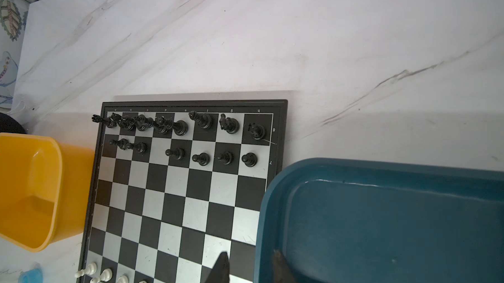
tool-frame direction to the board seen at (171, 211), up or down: down
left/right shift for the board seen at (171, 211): left 10.2 cm
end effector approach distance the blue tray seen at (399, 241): 6.3 cm
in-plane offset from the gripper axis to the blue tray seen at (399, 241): right 14.7 cm, then down 6.3 cm
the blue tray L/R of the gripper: right
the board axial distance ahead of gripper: 13.3 cm
